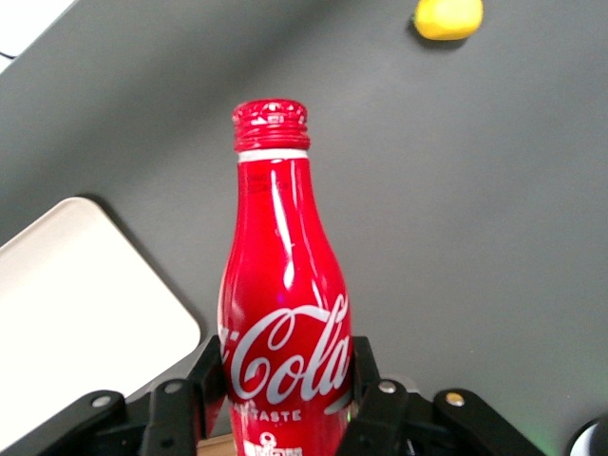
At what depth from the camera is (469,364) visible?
0.552 m

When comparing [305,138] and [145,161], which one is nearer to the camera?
[305,138]

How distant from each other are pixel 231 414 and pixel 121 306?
1.436 ft

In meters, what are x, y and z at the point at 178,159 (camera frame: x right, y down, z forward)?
(-0.171, -0.091, 0.479)

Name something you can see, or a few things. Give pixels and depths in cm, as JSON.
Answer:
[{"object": "tray", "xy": [76, 304], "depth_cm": 50.6}, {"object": "coke bottle", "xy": [286, 313], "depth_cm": 12.4}]

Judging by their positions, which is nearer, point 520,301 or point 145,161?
point 145,161

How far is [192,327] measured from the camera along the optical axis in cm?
52.0

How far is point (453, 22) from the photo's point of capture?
1.394 feet

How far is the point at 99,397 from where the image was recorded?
0.102 metres

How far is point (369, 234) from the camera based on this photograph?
0.509m

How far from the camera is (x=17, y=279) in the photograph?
0.496m

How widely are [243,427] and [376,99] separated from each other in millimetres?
435

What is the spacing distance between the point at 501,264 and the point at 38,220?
0.643 m

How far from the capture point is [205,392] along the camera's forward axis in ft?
0.380

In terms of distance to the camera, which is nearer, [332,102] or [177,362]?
[332,102]

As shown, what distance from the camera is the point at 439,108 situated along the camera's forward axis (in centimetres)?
48.2

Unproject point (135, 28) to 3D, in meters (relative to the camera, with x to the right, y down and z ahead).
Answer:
(-0.214, -0.247, 0.448)

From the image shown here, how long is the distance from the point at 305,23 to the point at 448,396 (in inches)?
18.49
